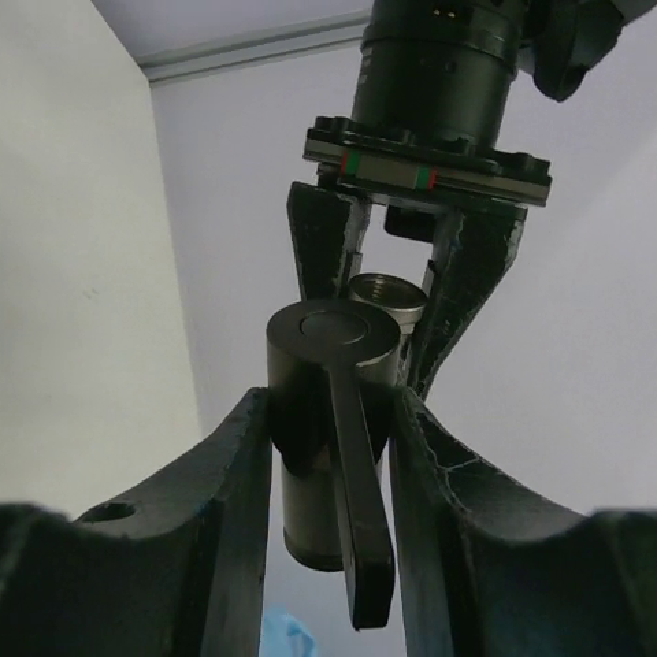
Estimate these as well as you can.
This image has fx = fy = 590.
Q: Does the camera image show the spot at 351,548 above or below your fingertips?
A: Below.
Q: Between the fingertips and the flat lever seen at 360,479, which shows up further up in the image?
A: The fingertips.
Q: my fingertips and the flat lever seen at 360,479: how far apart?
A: 53 millimeters.
